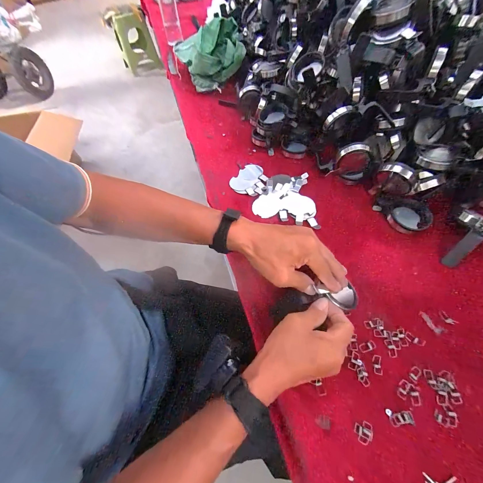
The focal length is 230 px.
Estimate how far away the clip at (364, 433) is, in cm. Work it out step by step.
Edge pixels: (364, 421), (364, 445)
Actual size: about 2.9 cm
Apparent size = 445 - 421 = 24 px
Distance from the camera = focal length * actual size / apparent size = 230 * 2.9 / 24 = 27.8 cm
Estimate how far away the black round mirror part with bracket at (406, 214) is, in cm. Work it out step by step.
Edge pixels: (372, 208), (432, 213)
Actual size: about 11.2 cm
Apparent size = sqrt((432 - 372)^2 + (213 - 208)^2) = 60 px
Distance from the camera = focal length * actual size / apparent size = 230 * 11.2 / 60 = 42.9 cm
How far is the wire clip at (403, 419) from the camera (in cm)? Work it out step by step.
Edge pixels: (389, 420), (413, 417)
Actual size: about 3.0 cm
Apparent size = sqrt((413 - 389)^2 + (420 - 417)^2) = 24 px
Distance from the camera = focal length * actual size / apparent size = 230 * 3.0 / 24 = 28.8 cm
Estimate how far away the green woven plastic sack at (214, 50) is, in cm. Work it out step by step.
Edge pixels: (178, 59), (237, 24)
Actual size: about 20.0 cm
Apparent size = sqrt((237 - 178)^2 + (59 - 24)^2) = 69 px
Distance from the camera = focal length * actual size / apparent size = 230 * 20.0 / 69 = 66.7 cm
